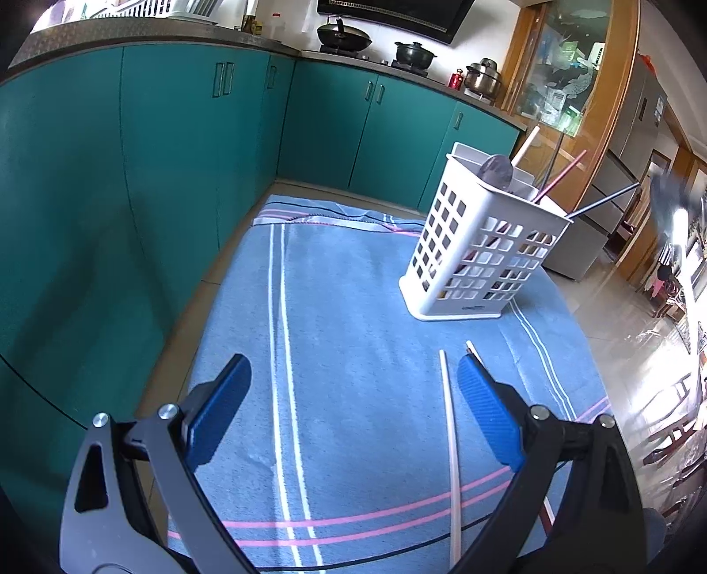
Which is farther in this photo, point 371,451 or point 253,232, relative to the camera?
point 253,232

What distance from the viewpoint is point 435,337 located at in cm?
26.9

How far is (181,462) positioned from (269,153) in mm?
1379

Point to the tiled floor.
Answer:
(628, 336)

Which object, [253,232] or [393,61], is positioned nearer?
[253,232]

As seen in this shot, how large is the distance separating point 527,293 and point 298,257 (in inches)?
13.74

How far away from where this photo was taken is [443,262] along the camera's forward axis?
237 mm

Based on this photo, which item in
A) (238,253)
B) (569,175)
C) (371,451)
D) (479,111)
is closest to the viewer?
(371,451)

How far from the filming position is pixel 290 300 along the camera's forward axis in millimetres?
260

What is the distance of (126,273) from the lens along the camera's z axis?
0.40m

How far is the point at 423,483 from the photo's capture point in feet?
0.52

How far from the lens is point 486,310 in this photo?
300 millimetres

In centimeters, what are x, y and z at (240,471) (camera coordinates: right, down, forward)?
(-7.6, 12.9, 13.8)

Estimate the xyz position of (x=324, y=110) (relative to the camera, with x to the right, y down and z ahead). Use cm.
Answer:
(-15.0, -87.7, 119.7)

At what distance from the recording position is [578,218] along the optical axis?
4.169 feet

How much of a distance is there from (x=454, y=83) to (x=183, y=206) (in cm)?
176.7

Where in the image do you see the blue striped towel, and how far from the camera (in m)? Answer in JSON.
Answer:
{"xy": [354, 331], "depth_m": 0.252}

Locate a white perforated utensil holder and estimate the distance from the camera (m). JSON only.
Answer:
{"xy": [482, 247], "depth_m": 0.220}

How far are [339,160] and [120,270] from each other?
4.123 feet

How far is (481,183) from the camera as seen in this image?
0.588 ft
